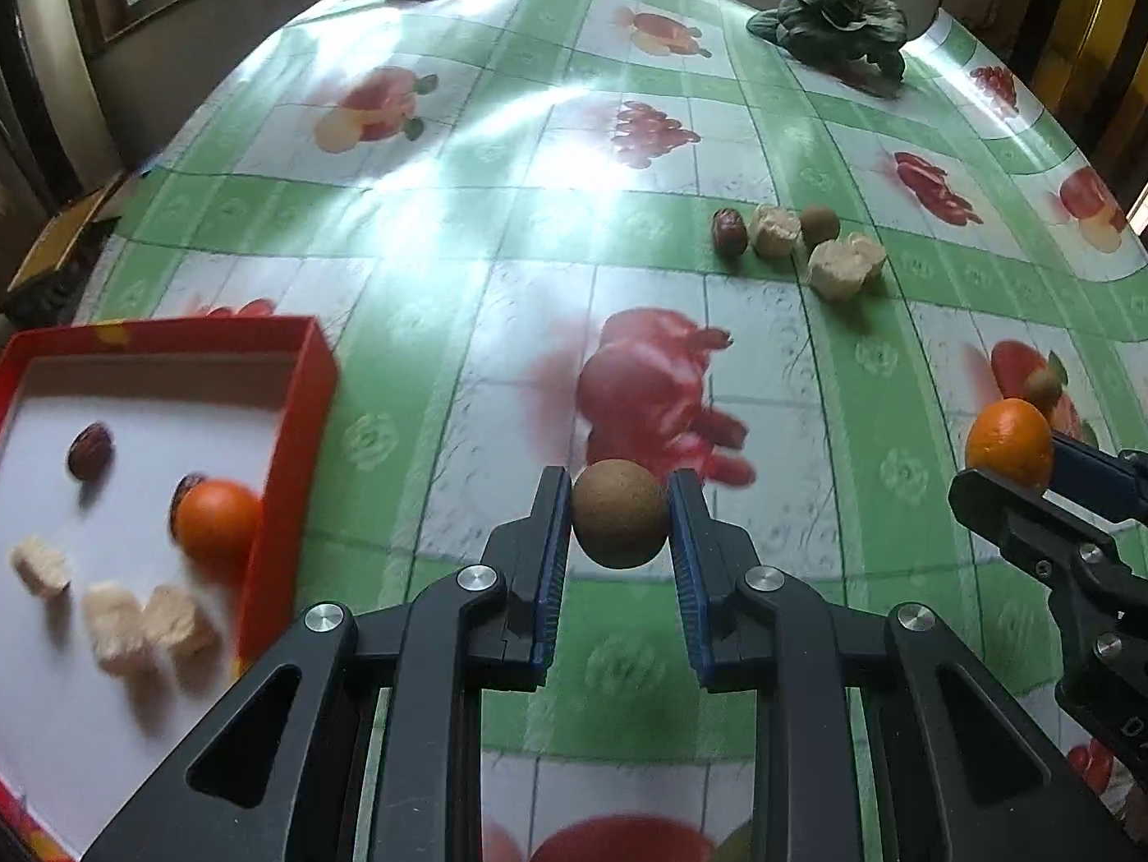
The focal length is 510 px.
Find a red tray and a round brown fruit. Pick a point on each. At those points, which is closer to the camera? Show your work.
Red tray: at (295, 396), depth ≈ 14.5 cm
Round brown fruit: at (621, 513), depth ≈ 10.7 cm
Depths: 10.7 < 14.5
Answer: round brown fruit
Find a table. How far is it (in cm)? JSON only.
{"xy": [475, 199], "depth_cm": 25.5}
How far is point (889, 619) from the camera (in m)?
0.067
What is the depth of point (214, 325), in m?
0.163
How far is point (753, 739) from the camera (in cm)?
11.8
